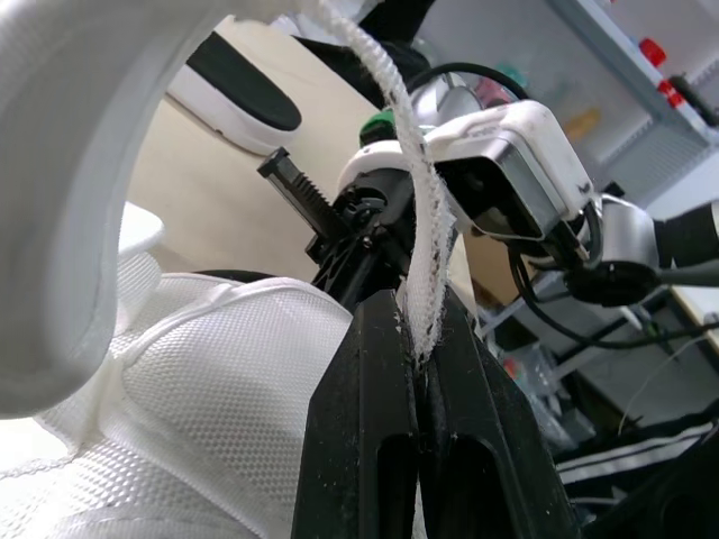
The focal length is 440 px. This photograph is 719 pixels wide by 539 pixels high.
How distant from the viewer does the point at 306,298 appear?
5.00 inches

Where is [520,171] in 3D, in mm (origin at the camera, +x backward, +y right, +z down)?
(-157, 57, -36)

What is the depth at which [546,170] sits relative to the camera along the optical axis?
0.159 meters

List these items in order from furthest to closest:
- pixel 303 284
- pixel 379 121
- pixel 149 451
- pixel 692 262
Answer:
pixel 692 262 > pixel 379 121 > pixel 303 284 > pixel 149 451

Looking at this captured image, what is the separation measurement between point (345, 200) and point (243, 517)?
14.0cm

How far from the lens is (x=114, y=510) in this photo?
72 mm

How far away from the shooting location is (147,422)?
81 mm

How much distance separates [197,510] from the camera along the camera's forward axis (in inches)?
2.92

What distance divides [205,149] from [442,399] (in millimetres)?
268

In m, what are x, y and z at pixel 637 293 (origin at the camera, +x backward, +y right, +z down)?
(-0.321, 0.203, 0.016)

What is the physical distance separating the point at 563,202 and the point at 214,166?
207mm

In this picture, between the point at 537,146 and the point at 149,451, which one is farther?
the point at 537,146

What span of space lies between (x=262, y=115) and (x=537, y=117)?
0.207 metres

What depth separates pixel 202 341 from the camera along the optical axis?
97mm

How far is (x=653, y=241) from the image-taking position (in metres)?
0.319

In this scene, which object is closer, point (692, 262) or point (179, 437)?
point (179, 437)

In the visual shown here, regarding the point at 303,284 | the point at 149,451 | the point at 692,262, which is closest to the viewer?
the point at 149,451

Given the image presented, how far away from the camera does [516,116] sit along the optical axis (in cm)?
15.5

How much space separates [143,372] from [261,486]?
0.106 ft

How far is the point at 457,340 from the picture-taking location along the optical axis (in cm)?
6.9

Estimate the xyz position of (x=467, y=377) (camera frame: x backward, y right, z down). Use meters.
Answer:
(-0.064, 0.016, 0.015)

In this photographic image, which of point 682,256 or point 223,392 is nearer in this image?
point 223,392

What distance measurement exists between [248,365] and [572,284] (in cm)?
29.0
